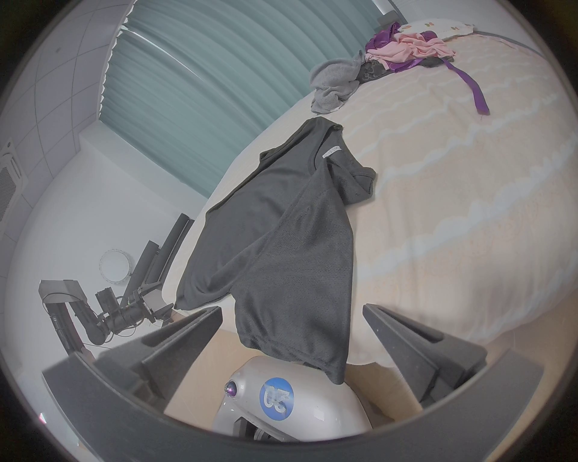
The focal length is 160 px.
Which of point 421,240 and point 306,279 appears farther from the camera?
point 306,279

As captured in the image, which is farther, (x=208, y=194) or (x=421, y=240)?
(x=208, y=194)

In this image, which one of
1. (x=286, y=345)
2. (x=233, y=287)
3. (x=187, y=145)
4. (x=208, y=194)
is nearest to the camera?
(x=286, y=345)

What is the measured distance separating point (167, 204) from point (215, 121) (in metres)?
1.47

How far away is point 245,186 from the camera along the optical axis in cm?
47.0

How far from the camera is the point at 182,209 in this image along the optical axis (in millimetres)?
2214

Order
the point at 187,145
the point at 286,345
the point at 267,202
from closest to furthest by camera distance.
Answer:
the point at 286,345
the point at 267,202
the point at 187,145

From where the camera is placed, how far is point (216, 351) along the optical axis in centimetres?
80.3

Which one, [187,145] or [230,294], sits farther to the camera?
[187,145]

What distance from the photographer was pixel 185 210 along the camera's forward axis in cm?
224.9

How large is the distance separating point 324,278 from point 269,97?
1768 millimetres

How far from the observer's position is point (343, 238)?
132mm

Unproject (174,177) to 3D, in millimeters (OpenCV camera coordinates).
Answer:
(-1908, -908, 2169)

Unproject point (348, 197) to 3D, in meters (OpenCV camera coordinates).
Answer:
(0.061, -0.035, 0.151)

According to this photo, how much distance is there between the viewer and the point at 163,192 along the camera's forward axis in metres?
2.01

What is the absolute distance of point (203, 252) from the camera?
16.61 inches

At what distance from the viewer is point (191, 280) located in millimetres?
388

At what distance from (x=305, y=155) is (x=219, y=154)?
202.2 centimetres

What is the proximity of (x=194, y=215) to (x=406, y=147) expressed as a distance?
2.79 metres

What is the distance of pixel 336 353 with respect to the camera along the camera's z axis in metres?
0.10

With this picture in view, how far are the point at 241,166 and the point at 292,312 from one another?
81.1 cm

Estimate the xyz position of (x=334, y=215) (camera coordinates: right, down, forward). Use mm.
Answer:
(43, -15, 143)

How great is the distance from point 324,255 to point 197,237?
65.9 centimetres
